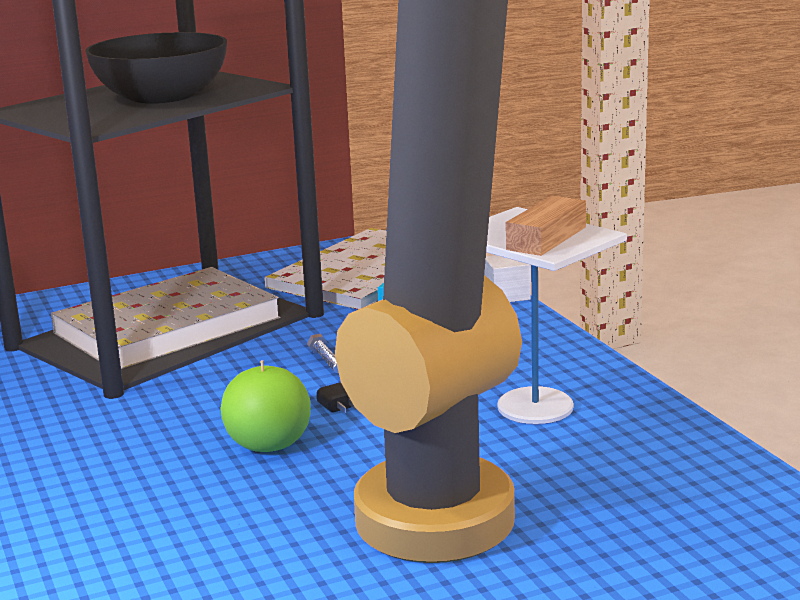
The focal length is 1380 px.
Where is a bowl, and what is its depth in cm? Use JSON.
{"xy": [158, 72], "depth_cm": 141.0}
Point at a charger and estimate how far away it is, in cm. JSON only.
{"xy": [334, 398], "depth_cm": 135.6}
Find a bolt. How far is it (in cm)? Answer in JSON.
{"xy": [323, 350], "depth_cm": 147.4}
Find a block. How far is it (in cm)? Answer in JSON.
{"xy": [509, 277], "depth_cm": 160.9}
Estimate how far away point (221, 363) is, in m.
1.49
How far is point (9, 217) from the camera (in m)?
1.98
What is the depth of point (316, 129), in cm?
213.0
